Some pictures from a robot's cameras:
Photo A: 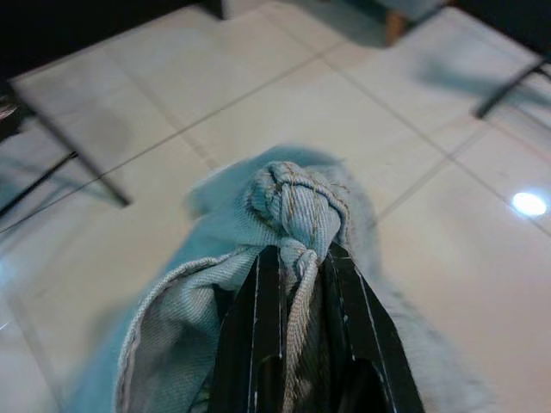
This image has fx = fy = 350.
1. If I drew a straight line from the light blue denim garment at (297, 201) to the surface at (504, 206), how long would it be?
1017 millimeters
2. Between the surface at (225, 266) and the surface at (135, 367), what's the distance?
34 millimeters
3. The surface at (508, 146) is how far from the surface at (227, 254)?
1158 millimeters
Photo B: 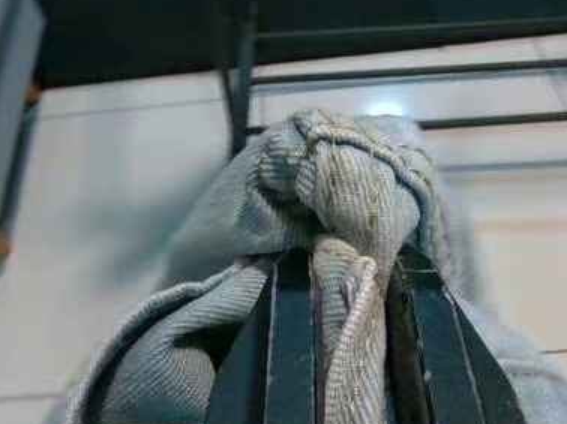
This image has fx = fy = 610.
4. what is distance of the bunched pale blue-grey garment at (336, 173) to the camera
103 millimeters
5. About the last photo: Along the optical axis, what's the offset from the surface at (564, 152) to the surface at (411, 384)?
-923 millimeters
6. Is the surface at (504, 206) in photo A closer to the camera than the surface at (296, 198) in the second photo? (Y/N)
N
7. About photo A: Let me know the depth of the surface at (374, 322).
72 millimeters
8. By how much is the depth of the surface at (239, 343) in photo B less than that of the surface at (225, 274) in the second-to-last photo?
22 millimeters
